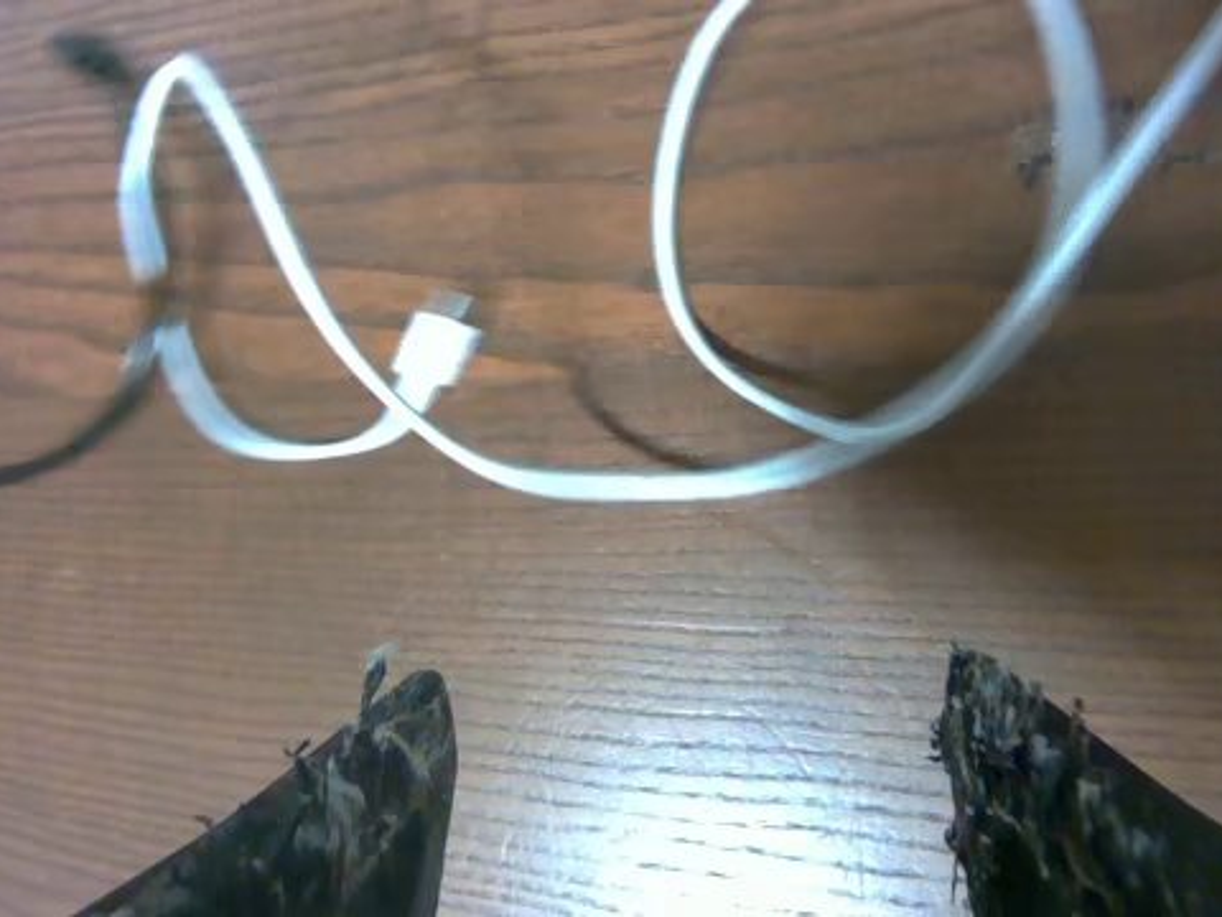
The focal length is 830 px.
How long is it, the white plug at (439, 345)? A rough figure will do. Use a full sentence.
The true length of the white plug at (439, 345), not its pixel size, is 3 cm.

